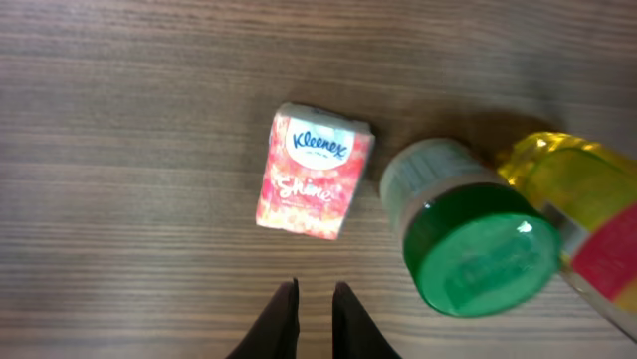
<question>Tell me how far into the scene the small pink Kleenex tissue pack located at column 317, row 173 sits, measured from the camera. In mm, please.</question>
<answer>181 mm.</answer>
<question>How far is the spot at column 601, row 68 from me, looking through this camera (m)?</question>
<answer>0.185 m.</answer>
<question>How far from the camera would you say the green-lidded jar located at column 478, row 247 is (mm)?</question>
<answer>139 mm.</answer>
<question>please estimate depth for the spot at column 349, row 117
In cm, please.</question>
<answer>19.4 cm.</answer>
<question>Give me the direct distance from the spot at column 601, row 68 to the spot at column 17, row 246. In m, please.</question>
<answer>0.402 m.</answer>
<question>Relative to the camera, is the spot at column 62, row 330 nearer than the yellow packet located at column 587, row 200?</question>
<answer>No.</answer>
